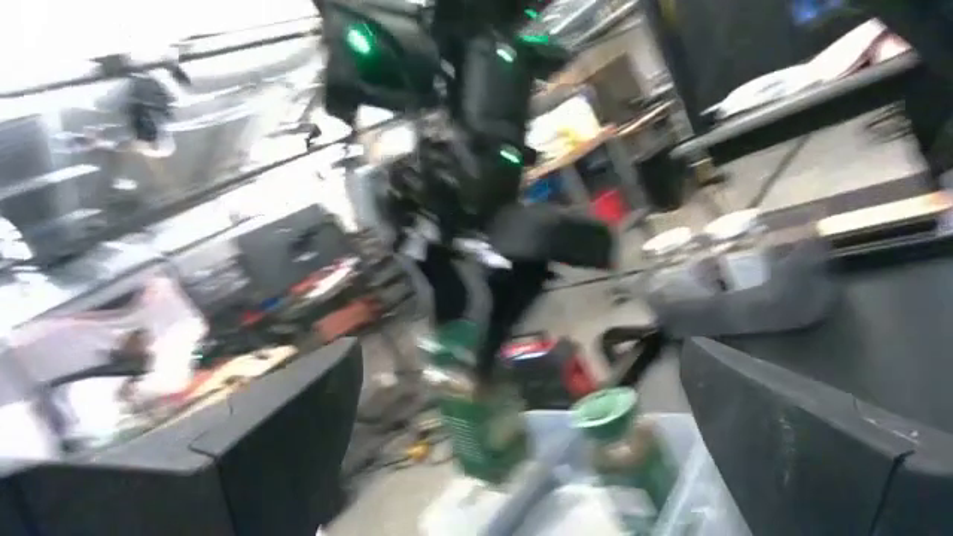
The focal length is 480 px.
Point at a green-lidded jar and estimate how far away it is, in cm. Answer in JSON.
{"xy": [636, 471], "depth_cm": 32.4}
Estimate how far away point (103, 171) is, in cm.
368.8
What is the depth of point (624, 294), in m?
3.25
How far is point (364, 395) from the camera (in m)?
3.60
